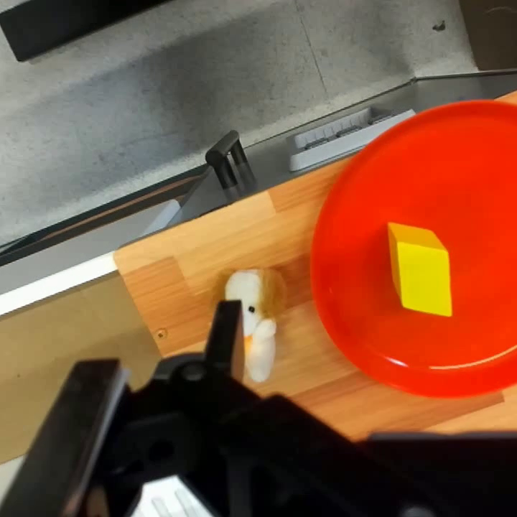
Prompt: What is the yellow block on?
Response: The red plate.

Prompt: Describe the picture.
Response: A dark gripper hovers over a wooden surface holding a small white and tan plush toy and a red plate with a yellow block on it.

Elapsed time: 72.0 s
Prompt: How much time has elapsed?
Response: The elapsed time is 72.0 s.

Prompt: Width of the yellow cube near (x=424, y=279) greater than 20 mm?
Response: yep

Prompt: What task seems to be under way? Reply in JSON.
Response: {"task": "reaching for the plush toy, possibly to pick it up"}

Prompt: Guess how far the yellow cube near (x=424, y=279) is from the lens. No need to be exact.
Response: 277 mm

